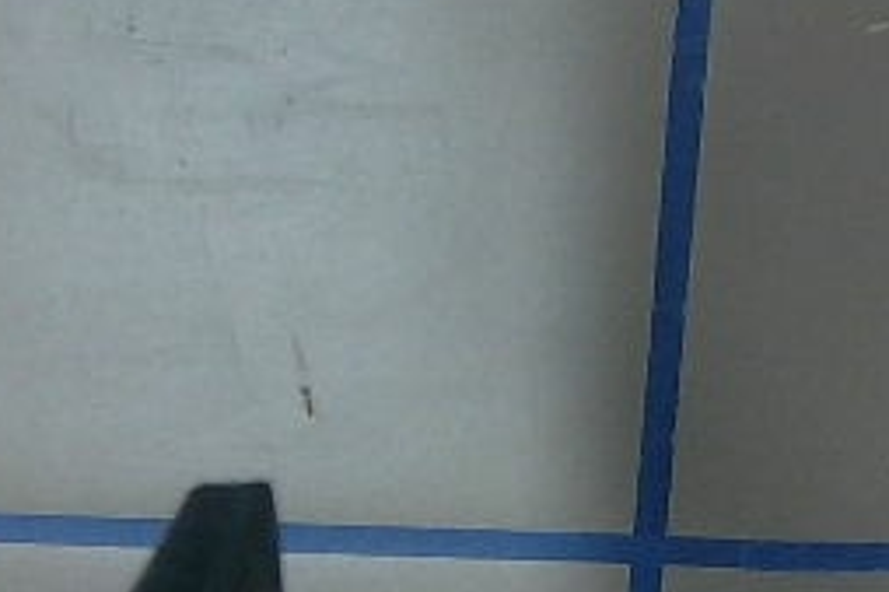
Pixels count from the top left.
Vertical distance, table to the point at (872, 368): 0 millimetres
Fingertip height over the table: 295 millimetres
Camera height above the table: 436 millimetres
